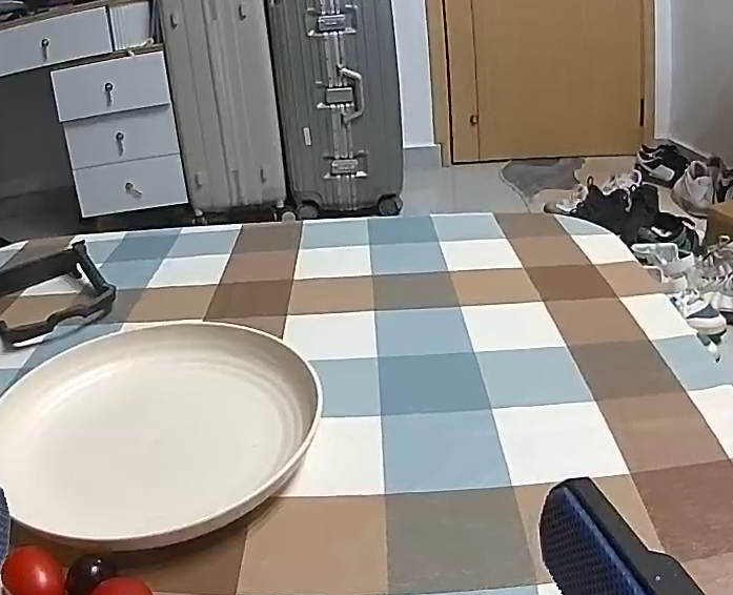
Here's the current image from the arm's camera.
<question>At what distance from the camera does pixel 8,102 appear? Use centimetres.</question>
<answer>About 241.3 centimetres.</answer>
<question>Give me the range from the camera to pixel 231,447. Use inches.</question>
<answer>Somewhere near 14.9 inches.</answer>
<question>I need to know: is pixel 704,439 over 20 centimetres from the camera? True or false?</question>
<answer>True.</answer>
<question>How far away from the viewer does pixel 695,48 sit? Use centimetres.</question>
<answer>Roughly 277.4 centimetres from the viewpoint.</answer>
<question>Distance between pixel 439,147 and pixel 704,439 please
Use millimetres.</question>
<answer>Around 2818 millimetres.</answer>
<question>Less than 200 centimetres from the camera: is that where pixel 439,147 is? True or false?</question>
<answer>False.</answer>
